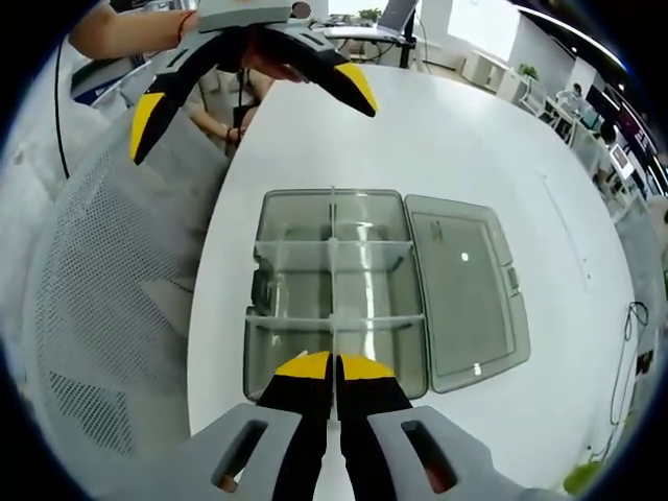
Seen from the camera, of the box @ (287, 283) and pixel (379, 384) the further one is the box @ (287, 283).
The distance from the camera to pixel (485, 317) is 15.2 cm.
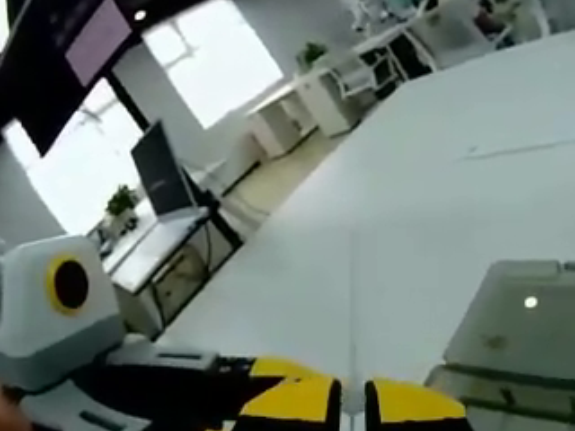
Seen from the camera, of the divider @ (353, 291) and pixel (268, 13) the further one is pixel (268, 13).
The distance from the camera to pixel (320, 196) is 81.4 cm.
